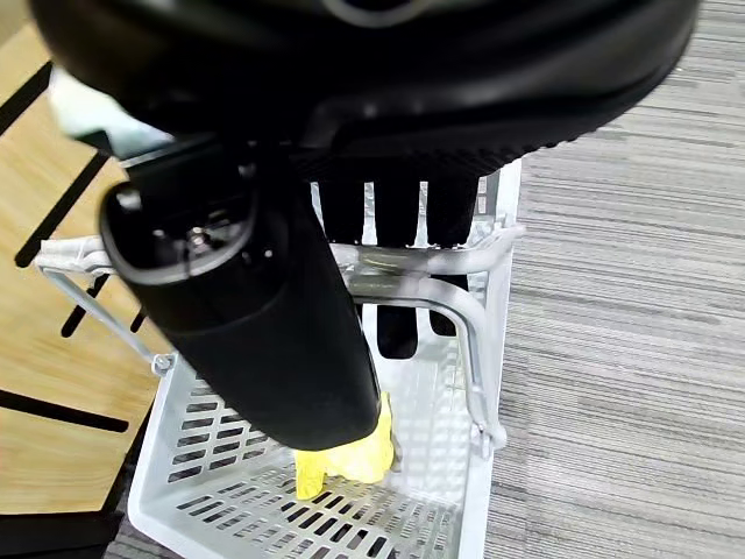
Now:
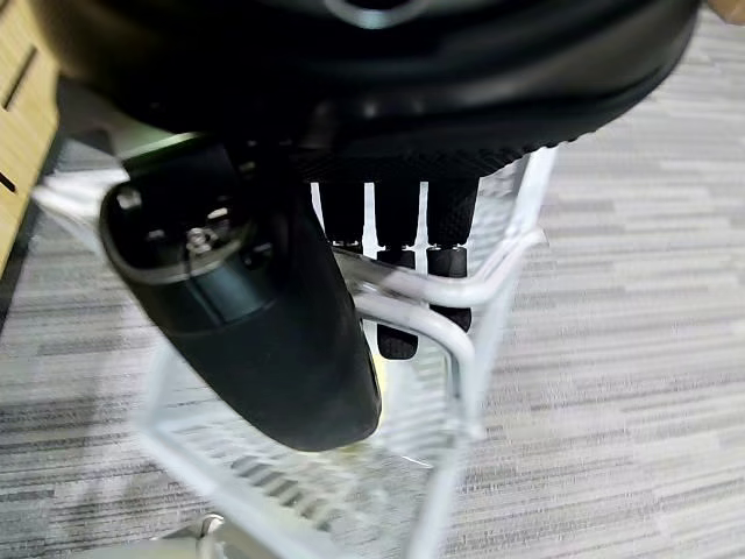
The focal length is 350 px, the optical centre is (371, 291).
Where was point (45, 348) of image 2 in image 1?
hidden
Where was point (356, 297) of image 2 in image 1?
moved
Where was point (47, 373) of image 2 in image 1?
hidden
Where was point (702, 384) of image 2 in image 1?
out of view
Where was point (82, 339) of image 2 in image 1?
hidden
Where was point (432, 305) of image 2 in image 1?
moved
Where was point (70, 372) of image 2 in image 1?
hidden
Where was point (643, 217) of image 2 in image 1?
out of view
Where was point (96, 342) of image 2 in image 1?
hidden
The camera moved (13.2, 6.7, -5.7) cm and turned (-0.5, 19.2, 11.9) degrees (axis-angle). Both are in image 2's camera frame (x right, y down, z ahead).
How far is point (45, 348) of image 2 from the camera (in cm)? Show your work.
Match in image 1: hidden, so can't triangulate
Estimated depth ≈ 63.8 cm
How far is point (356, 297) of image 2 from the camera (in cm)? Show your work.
Match in image 1: it moved, so can't triangulate
Estimated depth ≈ 10.1 cm
